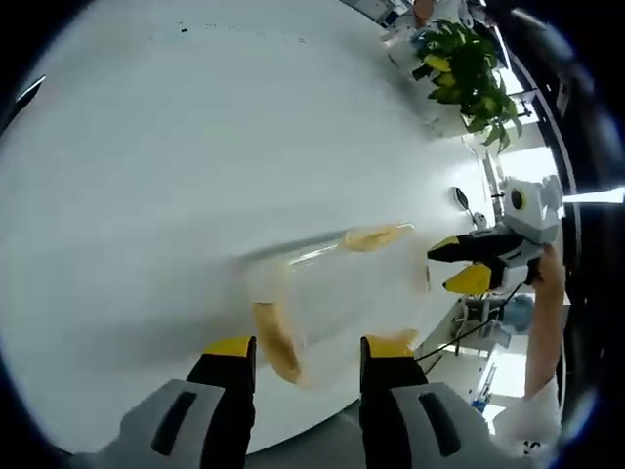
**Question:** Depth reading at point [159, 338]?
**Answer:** 127 mm.

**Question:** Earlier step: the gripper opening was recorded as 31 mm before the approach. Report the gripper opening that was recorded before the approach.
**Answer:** 31 mm

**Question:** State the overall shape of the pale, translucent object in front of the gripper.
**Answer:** roughly rectangular

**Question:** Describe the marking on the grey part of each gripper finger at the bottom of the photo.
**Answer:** a dark elongated slot

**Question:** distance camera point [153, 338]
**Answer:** 124 mm.

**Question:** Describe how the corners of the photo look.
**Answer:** They are darkened, with heavy black vignetting from the wide-angle lens.

